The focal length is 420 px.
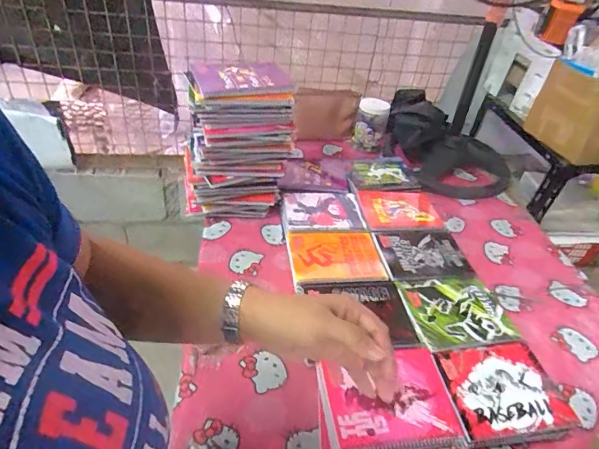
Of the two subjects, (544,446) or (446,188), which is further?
(446,188)

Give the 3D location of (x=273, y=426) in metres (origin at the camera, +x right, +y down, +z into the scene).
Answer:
(-0.042, 0.323, 0.666)

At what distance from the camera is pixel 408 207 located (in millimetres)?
1083

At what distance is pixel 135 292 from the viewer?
0.418 metres

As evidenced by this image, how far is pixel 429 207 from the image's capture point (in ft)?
3.584

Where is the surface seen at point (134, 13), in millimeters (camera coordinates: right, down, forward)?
(-475, -605, 1194)

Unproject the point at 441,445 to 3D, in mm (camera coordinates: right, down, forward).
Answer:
(221, 346, 649)

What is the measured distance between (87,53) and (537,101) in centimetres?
134.0

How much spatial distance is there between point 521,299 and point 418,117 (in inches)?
27.35

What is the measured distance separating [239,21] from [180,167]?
20.90 inches

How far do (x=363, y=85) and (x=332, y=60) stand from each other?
0.439 feet

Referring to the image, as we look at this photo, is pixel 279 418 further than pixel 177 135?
No

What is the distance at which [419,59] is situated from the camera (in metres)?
1.356

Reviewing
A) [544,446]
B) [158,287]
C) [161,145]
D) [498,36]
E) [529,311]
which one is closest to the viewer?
[158,287]

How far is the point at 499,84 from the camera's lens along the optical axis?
1.455 metres

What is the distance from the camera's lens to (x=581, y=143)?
1.065 metres

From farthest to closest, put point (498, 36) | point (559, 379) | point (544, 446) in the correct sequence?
point (498, 36), point (559, 379), point (544, 446)

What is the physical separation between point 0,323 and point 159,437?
0.122 metres

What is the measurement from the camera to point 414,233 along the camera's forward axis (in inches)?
39.69

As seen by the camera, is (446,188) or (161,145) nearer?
(446,188)

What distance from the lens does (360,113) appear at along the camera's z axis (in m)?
1.323

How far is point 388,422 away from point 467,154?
3.269 ft

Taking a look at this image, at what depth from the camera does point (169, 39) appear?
1.274 m
